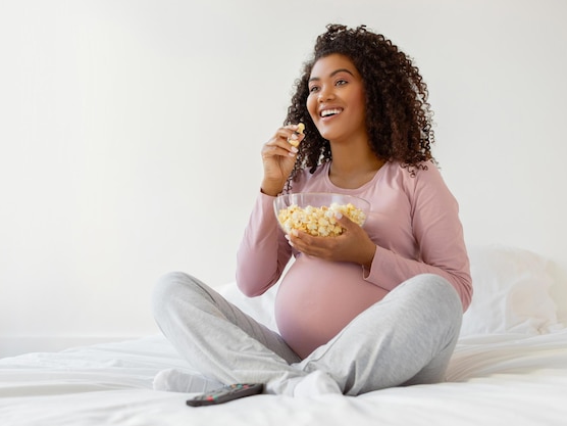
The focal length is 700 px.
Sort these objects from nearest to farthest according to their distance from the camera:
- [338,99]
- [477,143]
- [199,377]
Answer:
[199,377]
[338,99]
[477,143]

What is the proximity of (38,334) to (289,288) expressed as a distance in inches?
56.3

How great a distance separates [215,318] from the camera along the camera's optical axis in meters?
1.21

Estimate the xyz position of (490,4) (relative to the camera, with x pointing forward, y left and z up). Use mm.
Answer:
(2416, -717, 722)

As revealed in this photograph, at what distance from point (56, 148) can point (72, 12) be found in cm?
51

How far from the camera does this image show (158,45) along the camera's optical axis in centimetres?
255

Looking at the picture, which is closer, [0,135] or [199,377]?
[199,377]

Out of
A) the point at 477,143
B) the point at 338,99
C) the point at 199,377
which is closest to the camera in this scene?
the point at 199,377

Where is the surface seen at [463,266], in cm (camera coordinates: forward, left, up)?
(145, -37, -11)

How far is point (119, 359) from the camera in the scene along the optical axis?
153 cm

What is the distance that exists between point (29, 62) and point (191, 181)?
755mm

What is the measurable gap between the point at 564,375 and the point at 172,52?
1878 mm

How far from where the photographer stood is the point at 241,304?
2.05 metres

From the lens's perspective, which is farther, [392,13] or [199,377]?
[392,13]

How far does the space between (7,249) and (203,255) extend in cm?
72

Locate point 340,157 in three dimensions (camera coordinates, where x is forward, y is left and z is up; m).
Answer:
(1.67, -0.14, 0.13)

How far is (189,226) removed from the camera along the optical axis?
2493 mm

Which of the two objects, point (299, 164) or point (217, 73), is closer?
point (299, 164)

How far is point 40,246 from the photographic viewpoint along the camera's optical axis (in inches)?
99.2

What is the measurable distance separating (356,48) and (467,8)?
0.94 metres

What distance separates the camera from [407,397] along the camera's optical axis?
0.91 m

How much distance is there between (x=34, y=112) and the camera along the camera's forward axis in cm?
256

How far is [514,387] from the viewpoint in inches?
38.4
